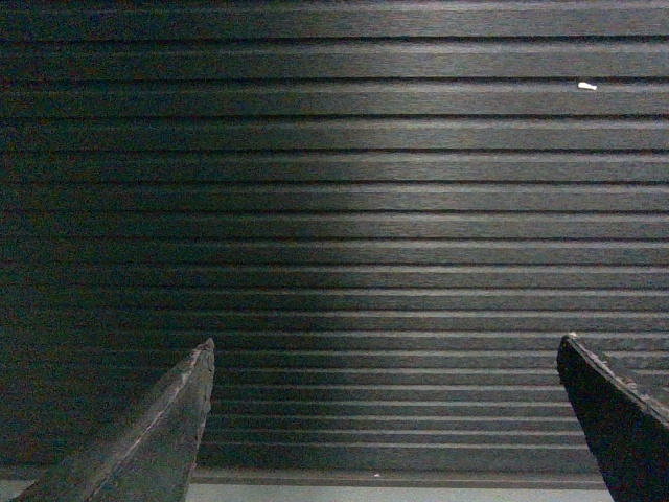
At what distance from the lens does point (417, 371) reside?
390mm

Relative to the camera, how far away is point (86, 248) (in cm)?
32.6

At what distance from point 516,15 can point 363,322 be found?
0.809ft

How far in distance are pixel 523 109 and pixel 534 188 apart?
5.8 centimetres

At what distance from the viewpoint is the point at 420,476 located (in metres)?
0.487

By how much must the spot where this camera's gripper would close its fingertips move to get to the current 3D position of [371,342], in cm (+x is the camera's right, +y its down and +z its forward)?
(1.7, 5.1, 27.1)

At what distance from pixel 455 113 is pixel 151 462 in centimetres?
26.0

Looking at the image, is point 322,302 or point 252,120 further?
point 322,302

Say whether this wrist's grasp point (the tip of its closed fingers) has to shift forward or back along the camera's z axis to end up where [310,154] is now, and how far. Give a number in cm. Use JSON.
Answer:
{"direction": "forward", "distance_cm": 18.4}

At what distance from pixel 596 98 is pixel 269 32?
210mm

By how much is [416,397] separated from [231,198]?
25.7 cm

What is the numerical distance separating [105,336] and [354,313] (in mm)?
222

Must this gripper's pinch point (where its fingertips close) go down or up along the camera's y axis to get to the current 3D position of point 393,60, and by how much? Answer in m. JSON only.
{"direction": "up", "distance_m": 0.146}

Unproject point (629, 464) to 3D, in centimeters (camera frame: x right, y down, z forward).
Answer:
(5.2, 3.7, 7.5)

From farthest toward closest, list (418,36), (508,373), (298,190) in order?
1. (508,373)
2. (298,190)
3. (418,36)

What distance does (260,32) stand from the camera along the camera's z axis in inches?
9.98

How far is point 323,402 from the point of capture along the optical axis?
409 mm

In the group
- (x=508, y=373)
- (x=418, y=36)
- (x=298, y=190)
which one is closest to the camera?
(x=418, y=36)

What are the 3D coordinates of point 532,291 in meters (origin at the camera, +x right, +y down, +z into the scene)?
(0.155, 0.026, 0.340)

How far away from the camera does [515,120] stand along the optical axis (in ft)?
0.897

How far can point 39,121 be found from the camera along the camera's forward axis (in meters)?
0.280

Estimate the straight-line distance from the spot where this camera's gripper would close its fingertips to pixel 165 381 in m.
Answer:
0.048

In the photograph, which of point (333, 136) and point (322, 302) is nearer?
point (333, 136)

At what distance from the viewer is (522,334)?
1.178ft

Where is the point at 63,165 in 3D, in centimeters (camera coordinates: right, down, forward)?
(-19.8, -6.7, 29.5)

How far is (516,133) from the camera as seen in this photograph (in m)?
0.277

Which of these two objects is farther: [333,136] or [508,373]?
[508,373]
